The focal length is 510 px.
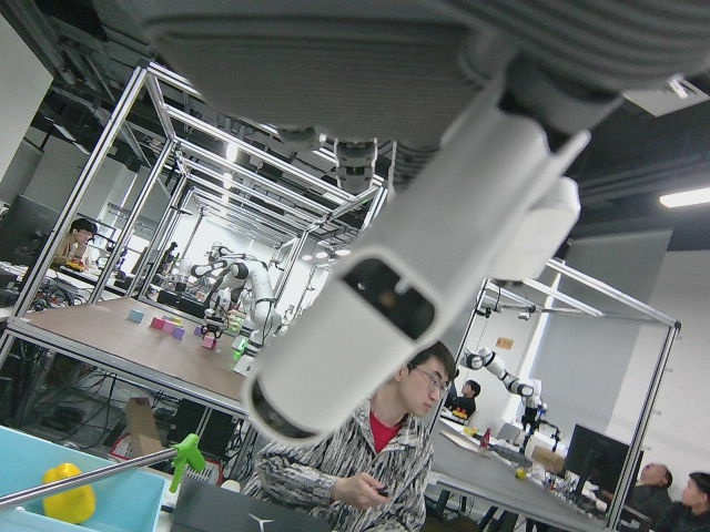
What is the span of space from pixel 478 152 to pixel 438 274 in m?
0.02

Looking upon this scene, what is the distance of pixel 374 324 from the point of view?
0.08m

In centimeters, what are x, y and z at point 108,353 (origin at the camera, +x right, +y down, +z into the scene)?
(-101.0, 36.3, 208.1)

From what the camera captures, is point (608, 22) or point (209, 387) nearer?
point (608, 22)

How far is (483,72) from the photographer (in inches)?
3.14

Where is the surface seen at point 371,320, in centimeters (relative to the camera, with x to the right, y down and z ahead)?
(0.2, 0.9, 7.7)

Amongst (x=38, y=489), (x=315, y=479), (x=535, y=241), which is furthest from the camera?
(x=315, y=479)

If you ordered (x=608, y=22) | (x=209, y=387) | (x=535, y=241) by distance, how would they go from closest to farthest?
(x=608, y=22)
(x=535, y=241)
(x=209, y=387)

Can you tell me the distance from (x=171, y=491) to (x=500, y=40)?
119.5 centimetres

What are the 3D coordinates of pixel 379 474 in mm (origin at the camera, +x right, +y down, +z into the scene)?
(65, 595, 1444)

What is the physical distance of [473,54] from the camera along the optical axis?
0.08m

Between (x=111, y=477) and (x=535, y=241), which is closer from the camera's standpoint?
(x=535, y=241)

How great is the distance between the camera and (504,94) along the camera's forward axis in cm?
7.7

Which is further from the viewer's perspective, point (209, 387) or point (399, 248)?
point (209, 387)

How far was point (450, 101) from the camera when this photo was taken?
8.9 cm

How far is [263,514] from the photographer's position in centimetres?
111.2

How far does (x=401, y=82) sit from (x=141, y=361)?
231.1 cm

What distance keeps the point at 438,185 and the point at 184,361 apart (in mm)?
2636

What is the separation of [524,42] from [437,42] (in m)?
0.01

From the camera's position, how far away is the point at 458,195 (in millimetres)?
76

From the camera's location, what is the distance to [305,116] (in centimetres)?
9.7

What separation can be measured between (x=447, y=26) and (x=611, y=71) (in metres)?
0.02

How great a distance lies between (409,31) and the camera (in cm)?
7.6
